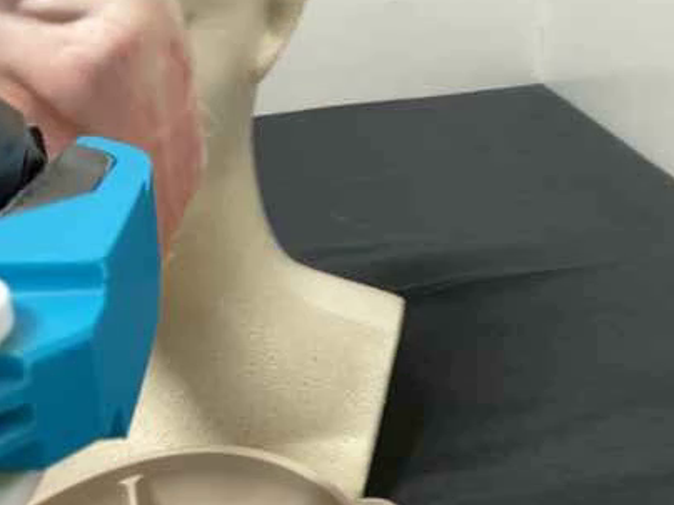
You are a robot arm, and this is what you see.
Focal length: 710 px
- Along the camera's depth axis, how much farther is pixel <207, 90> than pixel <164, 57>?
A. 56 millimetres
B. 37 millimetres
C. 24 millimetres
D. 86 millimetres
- B. 37 millimetres
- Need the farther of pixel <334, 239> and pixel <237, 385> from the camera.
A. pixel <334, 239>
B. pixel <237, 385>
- A. pixel <334, 239>
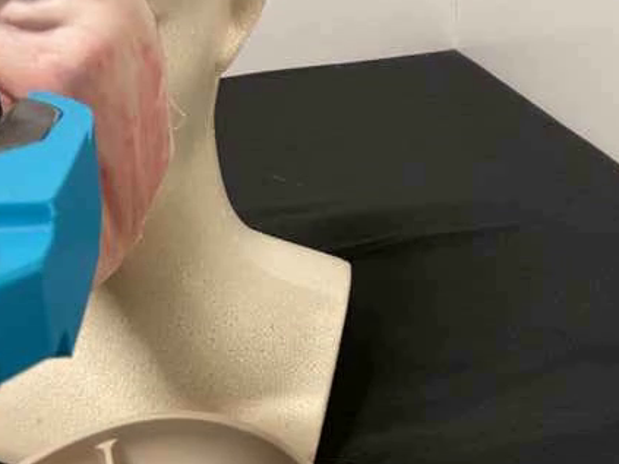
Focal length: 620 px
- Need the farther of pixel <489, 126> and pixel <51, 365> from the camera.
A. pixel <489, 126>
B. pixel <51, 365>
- A. pixel <489, 126>
